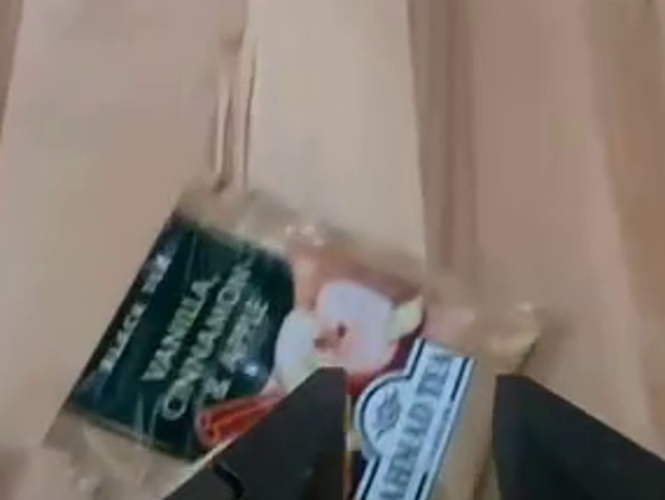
Q: Tell me the distance between the spot at pixel [372, 253] and the spot at pixel [143, 353]. Give it in cm. Number only.
A: 4.9
Q: The spot at pixel [537, 155] — depth, in cm? Number only.
A: 16.8
Q: Straight-line distance, the spot at pixel [29, 304] to the spot at pixel [537, 155], in cm? Number only.
A: 11.1
Q: Depth estimate for the spot at pixel [222, 157], please. Give it in cm. Number only.
A: 16.1
Q: What's the depth to the spot at pixel [372, 253], in cm? Number only.
A: 15.4
Q: What is the direct line distance between the spot at pixel [605, 297] and the spot at pixel [222, 157], in cm? Number only.
A: 8.6
